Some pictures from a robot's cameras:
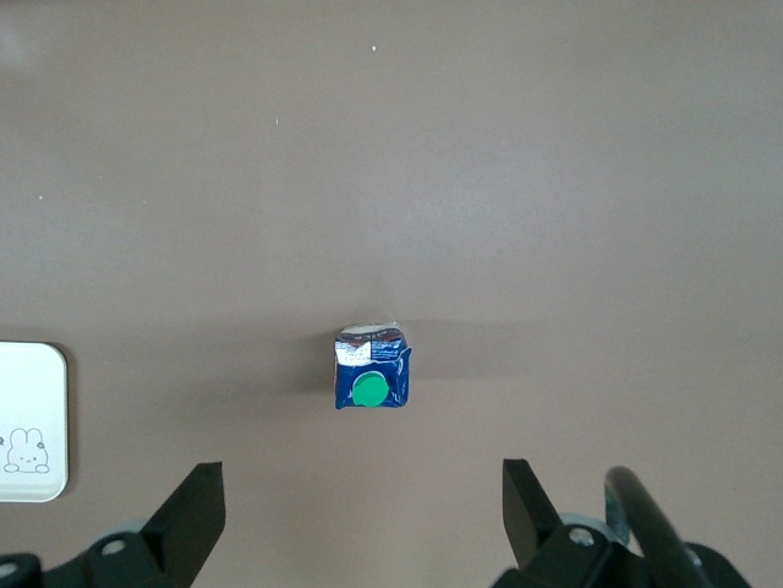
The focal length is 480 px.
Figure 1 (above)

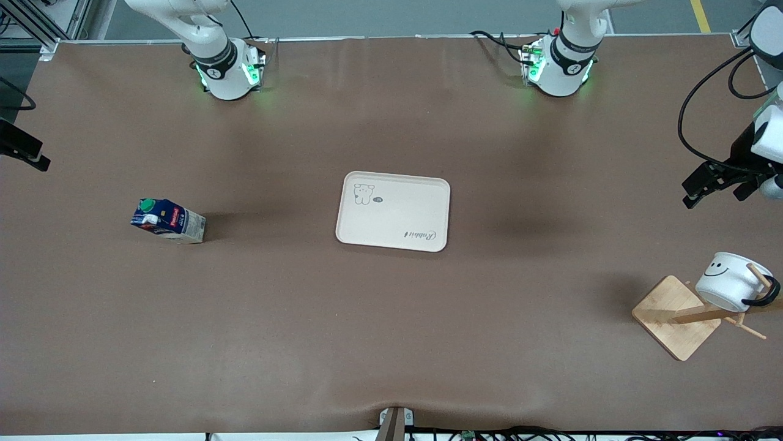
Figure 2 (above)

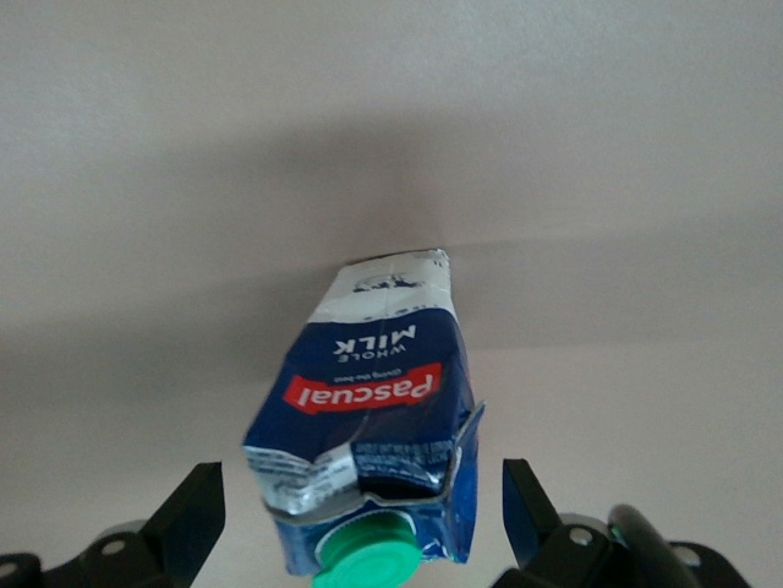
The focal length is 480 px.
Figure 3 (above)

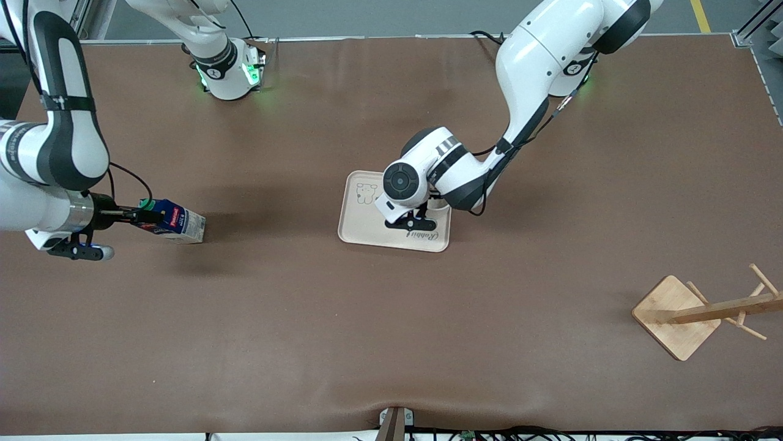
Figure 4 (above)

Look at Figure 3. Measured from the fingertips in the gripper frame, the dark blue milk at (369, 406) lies 0.2 cm right, 2.4 cm up and 0.5 cm back.
